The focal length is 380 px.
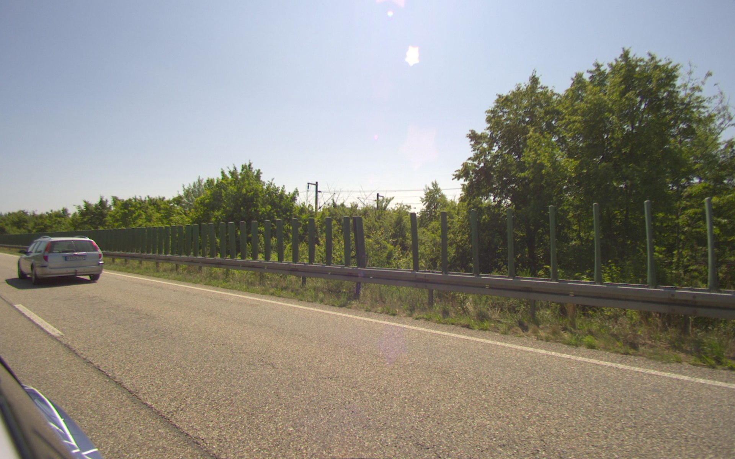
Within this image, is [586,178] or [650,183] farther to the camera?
[586,178]

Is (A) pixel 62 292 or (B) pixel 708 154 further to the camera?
(A) pixel 62 292

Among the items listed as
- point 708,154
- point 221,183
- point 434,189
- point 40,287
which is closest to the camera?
point 708,154

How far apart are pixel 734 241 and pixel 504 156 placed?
1197 cm

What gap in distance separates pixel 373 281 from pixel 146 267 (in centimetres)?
1166

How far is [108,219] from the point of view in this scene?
38.4 m

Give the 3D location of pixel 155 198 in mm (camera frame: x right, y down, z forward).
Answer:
(-28112, -3923, 52037)

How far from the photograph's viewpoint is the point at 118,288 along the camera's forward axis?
36.4 feet

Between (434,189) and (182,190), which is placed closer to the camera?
(434,189)

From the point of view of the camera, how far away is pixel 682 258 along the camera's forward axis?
1119cm

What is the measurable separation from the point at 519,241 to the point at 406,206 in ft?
47.0

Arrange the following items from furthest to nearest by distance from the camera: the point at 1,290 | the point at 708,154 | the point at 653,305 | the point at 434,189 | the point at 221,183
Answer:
the point at 434,189 → the point at 221,183 → the point at 1,290 → the point at 708,154 → the point at 653,305

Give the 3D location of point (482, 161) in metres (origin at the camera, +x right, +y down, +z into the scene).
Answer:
(4.29, -2.31, 13.60)

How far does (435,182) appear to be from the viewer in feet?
85.6

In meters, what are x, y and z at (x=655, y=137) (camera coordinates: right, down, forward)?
(7.64, -2.29, 9.93)

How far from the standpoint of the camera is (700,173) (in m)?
9.23

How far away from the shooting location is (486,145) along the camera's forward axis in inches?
566

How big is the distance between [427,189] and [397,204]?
8.53 ft

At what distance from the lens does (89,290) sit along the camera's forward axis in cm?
1080

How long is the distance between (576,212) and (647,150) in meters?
2.39

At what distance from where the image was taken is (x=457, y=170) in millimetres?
13346

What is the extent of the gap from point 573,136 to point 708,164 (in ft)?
12.9

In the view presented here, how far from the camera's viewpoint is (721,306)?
4.73 meters
